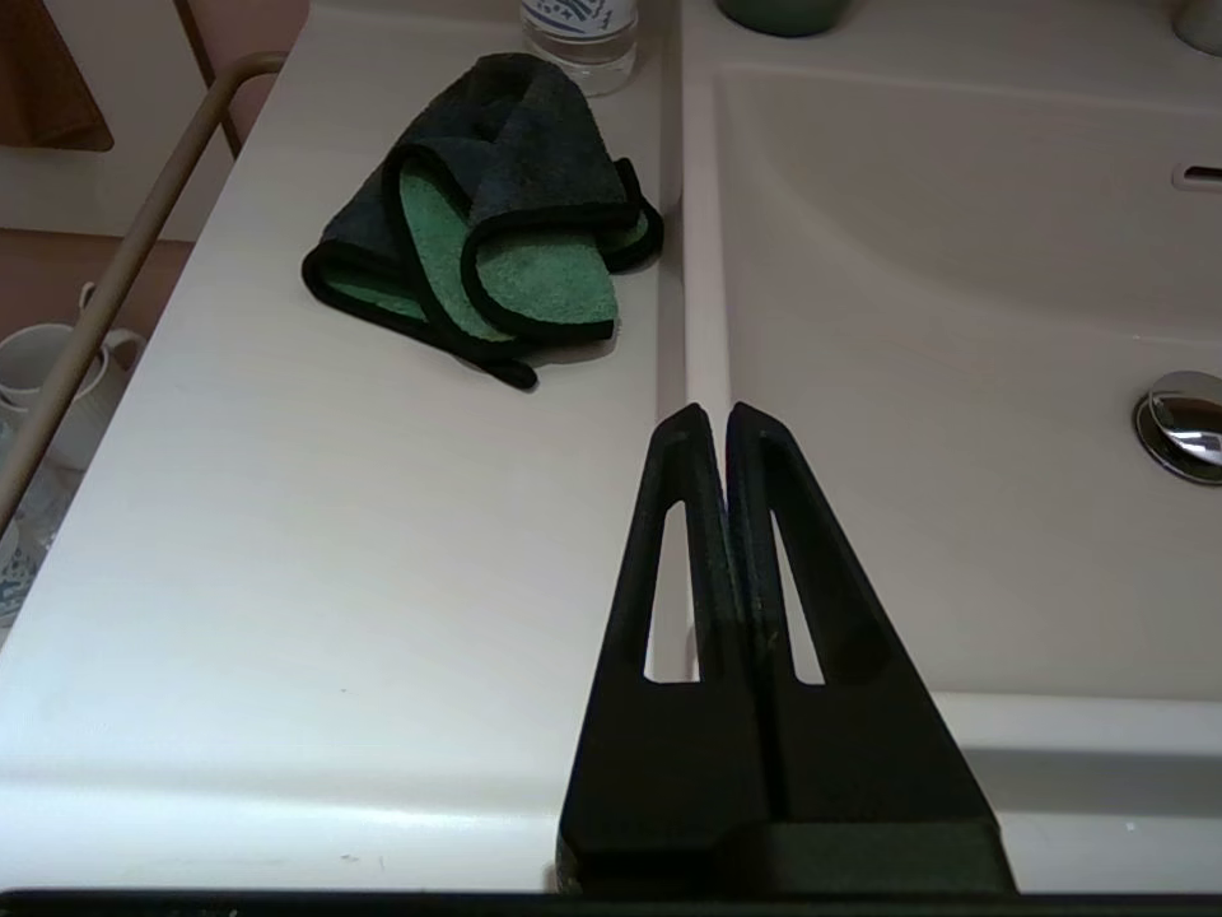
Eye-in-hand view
Query: For the folded dark grey towel at [480, 209], is its width over 10 in? (yes/no)
Result: no
Query: hey which is further back, the chrome drain plug at [1207, 423] or the folded dark grey towel at [480, 209]
Result: the chrome drain plug
